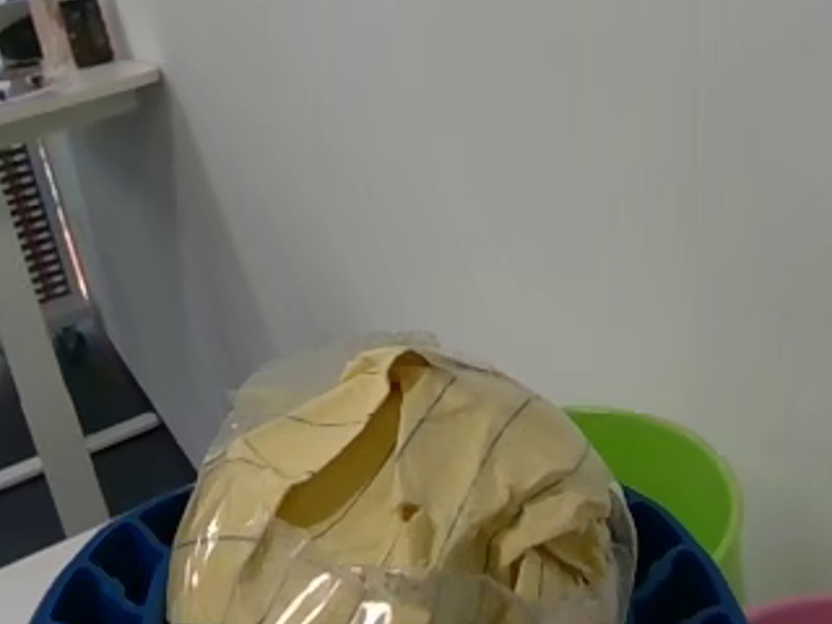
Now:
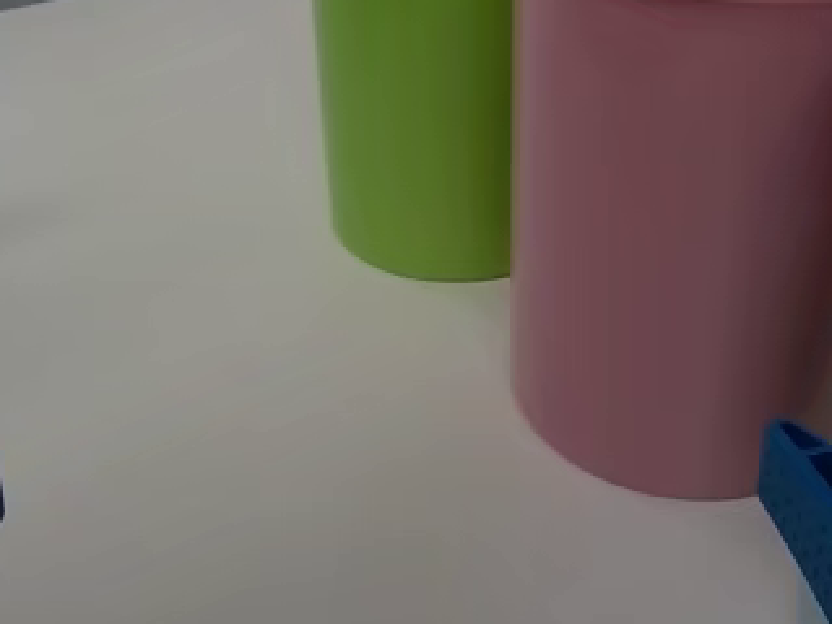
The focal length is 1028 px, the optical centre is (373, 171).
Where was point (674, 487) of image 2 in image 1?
out of view
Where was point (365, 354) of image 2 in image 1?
out of view
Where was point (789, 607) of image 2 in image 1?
out of view
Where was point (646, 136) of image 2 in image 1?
out of view
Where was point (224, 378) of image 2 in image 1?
out of view
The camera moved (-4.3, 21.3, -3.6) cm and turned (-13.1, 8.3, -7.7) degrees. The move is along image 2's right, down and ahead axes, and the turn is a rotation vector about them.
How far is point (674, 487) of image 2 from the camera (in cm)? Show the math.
Same point in image 1: out of view, so can't triangulate
Estimated depth ≈ 41.7 cm
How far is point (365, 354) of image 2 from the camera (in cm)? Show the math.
Same point in image 1: out of view, so can't triangulate
Estimated depth ≈ 50.8 cm
